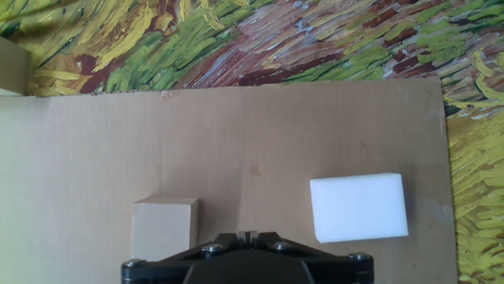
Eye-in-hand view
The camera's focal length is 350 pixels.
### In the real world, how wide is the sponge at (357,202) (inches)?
approx. 3 inches

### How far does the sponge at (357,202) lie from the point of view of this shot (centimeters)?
approx. 40 centimeters

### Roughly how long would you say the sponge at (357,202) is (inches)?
approx. 4 inches

